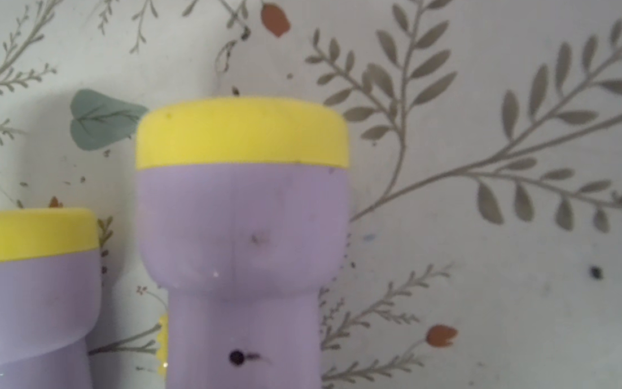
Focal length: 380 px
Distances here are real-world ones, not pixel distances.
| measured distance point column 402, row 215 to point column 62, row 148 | 107 millimeters |
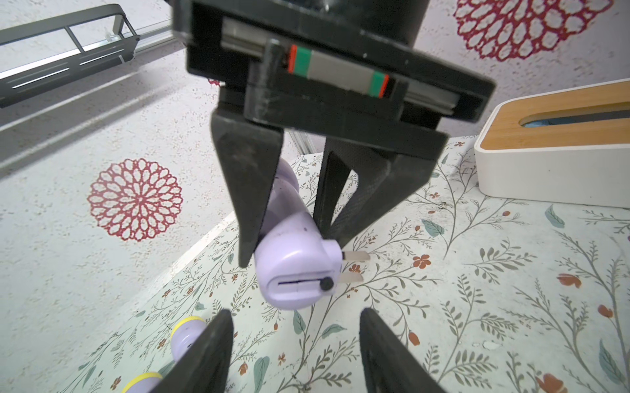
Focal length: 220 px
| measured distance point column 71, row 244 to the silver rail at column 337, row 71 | 578 millimeters |
